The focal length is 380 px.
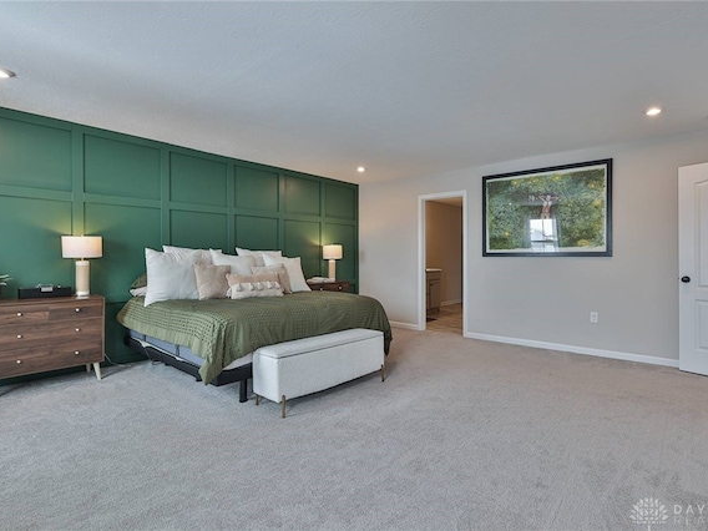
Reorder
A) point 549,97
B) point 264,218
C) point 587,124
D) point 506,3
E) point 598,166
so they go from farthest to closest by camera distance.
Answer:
point 264,218 → point 598,166 → point 587,124 → point 549,97 → point 506,3

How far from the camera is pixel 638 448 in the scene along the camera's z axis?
2.10 m

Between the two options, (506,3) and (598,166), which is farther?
(598,166)

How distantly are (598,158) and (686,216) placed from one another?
3.48 feet

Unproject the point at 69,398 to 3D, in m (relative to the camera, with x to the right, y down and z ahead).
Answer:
(-2.21, 1.03, 3.08)

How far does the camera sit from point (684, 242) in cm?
348

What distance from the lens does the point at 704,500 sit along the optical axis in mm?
1645

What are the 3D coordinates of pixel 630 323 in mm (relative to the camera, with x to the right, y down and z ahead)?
(2947, 618, 3956)

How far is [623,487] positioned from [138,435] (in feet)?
8.75

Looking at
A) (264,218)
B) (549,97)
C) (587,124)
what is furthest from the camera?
(264,218)

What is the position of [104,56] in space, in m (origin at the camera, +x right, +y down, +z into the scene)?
(-1.55, -1.30, 2.46)

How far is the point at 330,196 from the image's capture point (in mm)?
6186

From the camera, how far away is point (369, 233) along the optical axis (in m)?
6.48

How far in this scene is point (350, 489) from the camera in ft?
5.94

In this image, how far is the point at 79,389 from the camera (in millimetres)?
3283

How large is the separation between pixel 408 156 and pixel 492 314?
235cm

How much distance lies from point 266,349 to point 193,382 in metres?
1.13

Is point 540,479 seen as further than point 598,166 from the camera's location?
No

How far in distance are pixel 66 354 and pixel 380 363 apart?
264 cm

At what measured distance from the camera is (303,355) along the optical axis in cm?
280

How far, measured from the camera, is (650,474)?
72.9 inches

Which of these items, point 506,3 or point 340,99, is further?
point 340,99

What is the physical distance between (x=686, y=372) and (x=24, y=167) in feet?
20.8
